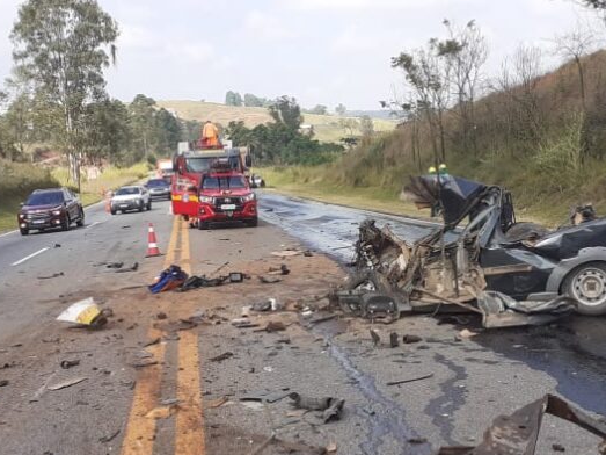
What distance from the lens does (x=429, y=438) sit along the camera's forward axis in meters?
4.48

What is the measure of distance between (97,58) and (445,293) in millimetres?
64341

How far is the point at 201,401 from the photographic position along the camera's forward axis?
5563 mm

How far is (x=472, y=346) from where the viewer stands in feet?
22.3

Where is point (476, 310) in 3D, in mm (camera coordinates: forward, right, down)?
(7718, 1851, 881)

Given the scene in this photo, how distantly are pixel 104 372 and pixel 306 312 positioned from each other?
2.82 metres

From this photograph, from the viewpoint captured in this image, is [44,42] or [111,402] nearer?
[111,402]

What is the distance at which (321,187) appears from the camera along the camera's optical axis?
52.4 metres

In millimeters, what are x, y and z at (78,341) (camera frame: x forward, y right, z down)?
(8102, -2368, 1215)

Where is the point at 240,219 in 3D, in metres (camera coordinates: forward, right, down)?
(22.96, -1.88, -0.23)

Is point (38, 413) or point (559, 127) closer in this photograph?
point (38, 413)

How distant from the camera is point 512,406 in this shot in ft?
16.4

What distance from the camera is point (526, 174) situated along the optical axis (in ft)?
85.0

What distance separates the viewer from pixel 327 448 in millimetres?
4364

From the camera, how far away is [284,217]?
2711 cm

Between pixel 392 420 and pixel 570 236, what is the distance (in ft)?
12.9

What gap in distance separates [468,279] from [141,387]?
3657mm

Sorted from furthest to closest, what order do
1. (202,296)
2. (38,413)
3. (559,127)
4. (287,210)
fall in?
(287,210)
(559,127)
(202,296)
(38,413)

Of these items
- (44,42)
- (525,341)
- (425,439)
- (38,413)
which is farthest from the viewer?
(44,42)

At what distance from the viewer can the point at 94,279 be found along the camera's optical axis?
1323 centimetres

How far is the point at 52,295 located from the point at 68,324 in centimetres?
298

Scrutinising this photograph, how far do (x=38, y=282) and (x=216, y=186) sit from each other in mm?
10513

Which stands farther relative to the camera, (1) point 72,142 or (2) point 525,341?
(1) point 72,142
